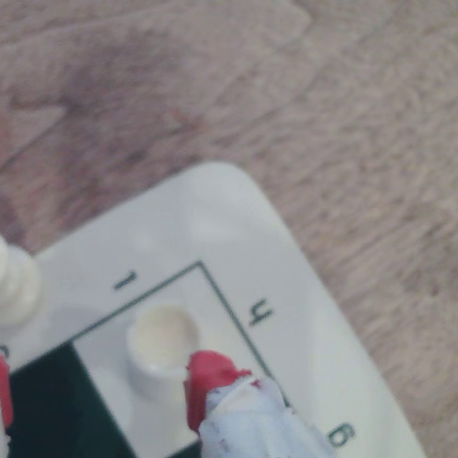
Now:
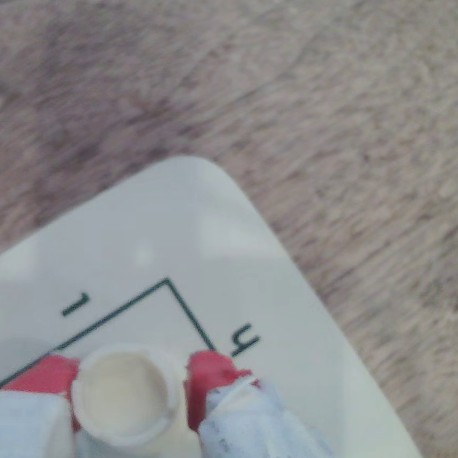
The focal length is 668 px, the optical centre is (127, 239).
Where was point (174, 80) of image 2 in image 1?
[208, 99]
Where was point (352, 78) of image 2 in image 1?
[354, 102]
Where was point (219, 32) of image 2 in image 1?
[246, 61]
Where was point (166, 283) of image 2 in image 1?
[199, 265]
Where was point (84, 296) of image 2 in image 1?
[132, 273]
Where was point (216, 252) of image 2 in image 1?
[240, 241]
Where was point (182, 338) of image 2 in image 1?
[210, 309]
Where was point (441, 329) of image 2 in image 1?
[420, 309]
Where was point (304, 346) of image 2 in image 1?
[308, 318]
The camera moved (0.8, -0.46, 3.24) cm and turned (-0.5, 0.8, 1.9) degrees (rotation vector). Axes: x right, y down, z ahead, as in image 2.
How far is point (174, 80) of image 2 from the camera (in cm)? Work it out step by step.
Same point in image 1: (208, 99)
Lens distortion: too large to triangulate
Depth ≈ 14.9 cm
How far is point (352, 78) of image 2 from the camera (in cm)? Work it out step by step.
Same point in image 1: (354, 102)
Lens distortion: too large to triangulate
Depth ≈ 14.4 cm
